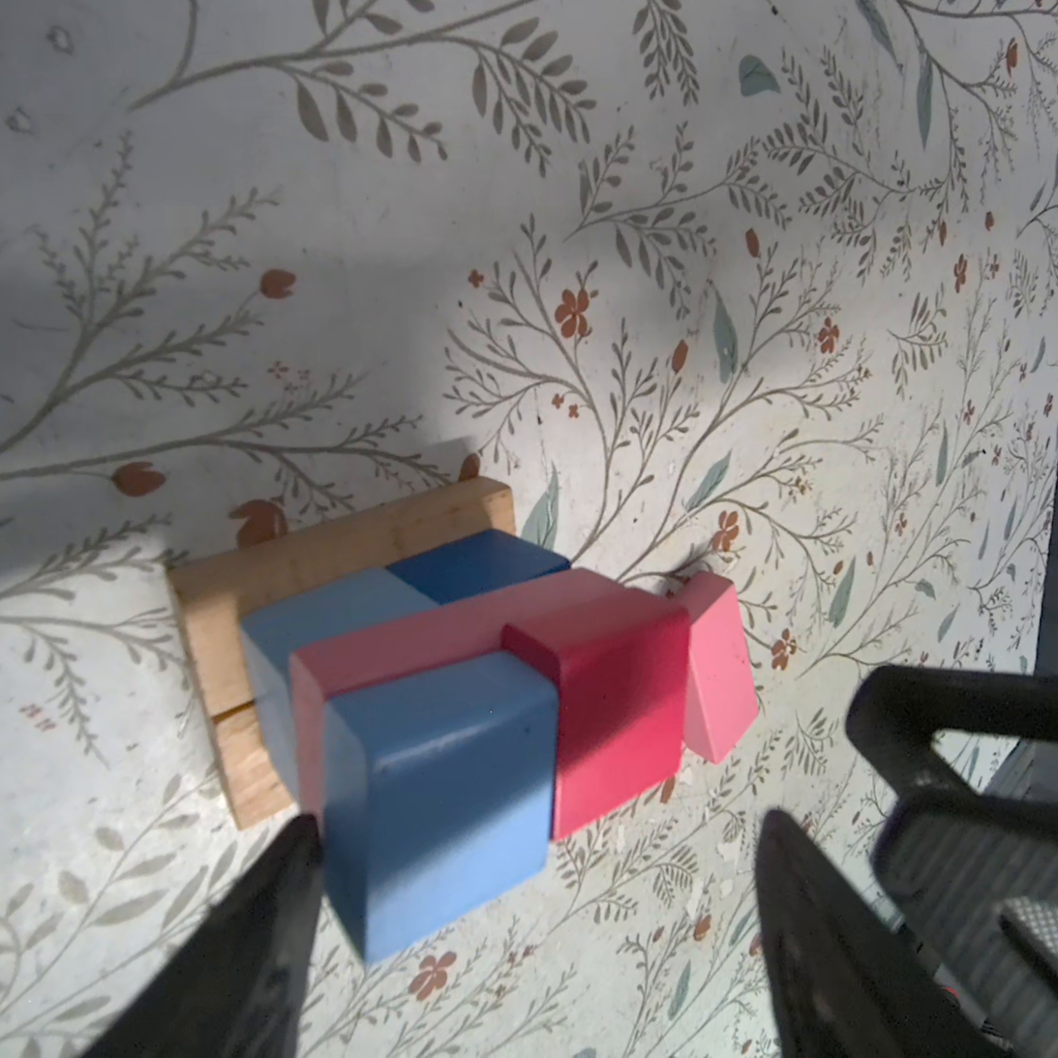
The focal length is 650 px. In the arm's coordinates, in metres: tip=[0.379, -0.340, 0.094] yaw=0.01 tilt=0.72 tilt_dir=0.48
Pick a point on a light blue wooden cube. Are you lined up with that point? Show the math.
Light blue wooden cube: pixel (452, 803)
Spot straight below the gripper: (524, 847)
Gap right in the image ≈ -0.011 m
Gap up in the image ≈ 0.011 m
Image right, in the arm's axes = (cos(yaw), sin(yaw)) = (cos(0.01), sin(0.01)) = (1.000, 0.010)
Image up, in the arm's axes = (-sin(yaw), cos(yaw)) = (-0.010, 1.000)
Move = gap right × image right + gap up × image up = -0.011 × (1.000, 0.010) + 0.011 × (-0.010, 1.000) = (-0.011, 0.011) m
New position = tip + move = (0.379, -0.340) + (-0.011, 0.011) = (0.368, -0.329) m
Distance to move = √((-0.011)² + 0.011²) = 0.016 m
Lined up (within 0.02 m)? 0.016 < 0.02, so yes
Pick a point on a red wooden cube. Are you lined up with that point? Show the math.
Red wooden cube: pixel (612, 711)
Spot straight below the gripper: (524, 847)
Gap right in the image ≈ 0.018 m
Gap up in the image ≈ 0.014 m
Image right, in the arm's axes = (cos(yaw), sin(yaw)) = (cos(0.01), sin(0.01)) = (1.000, 0.010)
Image up, in the arm's axes = (-sin(yaw), cos(yaw)) = (-0.010, 1.000)
Move = gap right × image right + gap up × image up = 0.018 × (1.000, 0.010) + 0.014 × (-0.010, 1.000) = (0.018, 0.014) m
New position = tip + move = (0.379, -0.340) + (0.018, 0.014) = (0.397, -0.326) m
Distance to move = √(0.018² + 0.014²) = 0.023 m
Lined up (within 0.02 m)? 0.023 ≥ 0.02, so no
